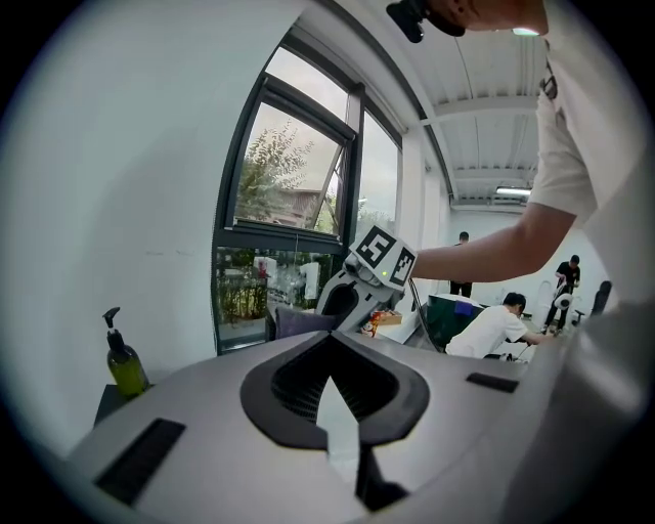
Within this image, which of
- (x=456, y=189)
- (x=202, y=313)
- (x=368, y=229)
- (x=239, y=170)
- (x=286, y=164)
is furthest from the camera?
(x=456, y=189)

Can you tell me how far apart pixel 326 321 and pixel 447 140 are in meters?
3.010

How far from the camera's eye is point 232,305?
0.746 meters

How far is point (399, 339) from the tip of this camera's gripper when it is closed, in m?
1.663

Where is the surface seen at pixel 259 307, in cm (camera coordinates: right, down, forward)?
(-41.3, 29.1, 84.9)

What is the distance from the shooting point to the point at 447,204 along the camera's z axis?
299.0cm

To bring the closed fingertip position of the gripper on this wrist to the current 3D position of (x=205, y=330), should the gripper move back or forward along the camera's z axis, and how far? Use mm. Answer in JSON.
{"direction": "forward", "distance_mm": 224}

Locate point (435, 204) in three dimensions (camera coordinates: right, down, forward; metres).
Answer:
(1.695, -0.871, 2.097)

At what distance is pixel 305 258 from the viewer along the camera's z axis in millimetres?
1003

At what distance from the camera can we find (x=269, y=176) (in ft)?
2.341

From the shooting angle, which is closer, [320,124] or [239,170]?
[239,170]

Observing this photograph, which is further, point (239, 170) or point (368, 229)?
point (239, 170)

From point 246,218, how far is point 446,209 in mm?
3896

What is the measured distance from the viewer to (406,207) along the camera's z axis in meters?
1.470

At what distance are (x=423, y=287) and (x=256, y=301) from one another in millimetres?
2296

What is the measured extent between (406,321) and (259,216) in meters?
1.651

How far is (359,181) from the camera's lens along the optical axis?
1001mm

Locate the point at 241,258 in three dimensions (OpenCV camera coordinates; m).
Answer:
(-0.454, -0.002, 0.734)

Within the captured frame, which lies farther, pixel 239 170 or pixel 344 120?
pixel 344 120

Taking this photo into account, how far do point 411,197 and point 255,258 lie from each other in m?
1.558

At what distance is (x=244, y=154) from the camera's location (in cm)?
53.4

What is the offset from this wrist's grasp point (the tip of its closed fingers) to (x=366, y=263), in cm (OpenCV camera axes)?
(4.6, -4.7, 10.7)

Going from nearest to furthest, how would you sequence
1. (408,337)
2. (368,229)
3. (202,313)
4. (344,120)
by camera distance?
1. (368,229)
2. (202,313)
3. (344,120)
4. (408,337)

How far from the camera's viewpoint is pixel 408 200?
1.454 meters

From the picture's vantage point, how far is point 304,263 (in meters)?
1.007

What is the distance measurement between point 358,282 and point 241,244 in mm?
559

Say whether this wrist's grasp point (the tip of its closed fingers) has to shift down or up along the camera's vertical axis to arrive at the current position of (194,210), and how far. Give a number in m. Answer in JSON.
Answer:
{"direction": "up", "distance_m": 0.171}
